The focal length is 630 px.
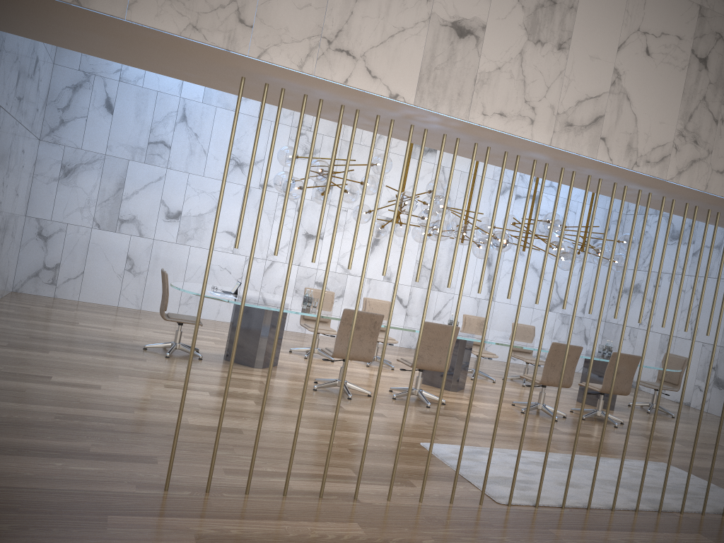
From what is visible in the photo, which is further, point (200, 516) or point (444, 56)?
point (444, 56)

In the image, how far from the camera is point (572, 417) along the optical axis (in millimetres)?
8499

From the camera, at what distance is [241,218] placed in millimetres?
3687

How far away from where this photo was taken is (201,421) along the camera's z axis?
515 centimetres

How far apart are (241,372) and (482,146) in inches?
166

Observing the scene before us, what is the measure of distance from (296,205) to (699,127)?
8081 millimetres

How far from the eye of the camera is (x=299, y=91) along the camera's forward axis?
154 inches

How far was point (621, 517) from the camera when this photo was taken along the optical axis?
4.73m

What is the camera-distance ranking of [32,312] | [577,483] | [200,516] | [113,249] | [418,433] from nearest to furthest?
[200,516], [577,483], [418,433], [32,312], [113,249]

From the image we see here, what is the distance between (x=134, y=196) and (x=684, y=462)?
9032 mm

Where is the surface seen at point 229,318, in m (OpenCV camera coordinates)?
(-2.42, 0.86, 11.43)

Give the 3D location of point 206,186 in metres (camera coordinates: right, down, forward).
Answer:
(-2.75, -1.51, 11.10)

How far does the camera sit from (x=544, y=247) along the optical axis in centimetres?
1367

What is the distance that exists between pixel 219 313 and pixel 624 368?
6.80 metres

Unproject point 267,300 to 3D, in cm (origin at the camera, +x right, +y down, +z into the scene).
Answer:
(-120, 36, 796)

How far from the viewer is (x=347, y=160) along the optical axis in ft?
12.8

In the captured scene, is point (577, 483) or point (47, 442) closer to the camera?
point (47, 442)

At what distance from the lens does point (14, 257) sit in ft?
32.2

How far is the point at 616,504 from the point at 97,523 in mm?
3863

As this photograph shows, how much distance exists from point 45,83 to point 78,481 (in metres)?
8.11

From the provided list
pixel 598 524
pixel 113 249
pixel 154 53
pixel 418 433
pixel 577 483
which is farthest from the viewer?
pixel 113 249

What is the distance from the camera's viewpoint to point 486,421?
720 centimetres

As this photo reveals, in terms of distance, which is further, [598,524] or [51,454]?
[598,524]
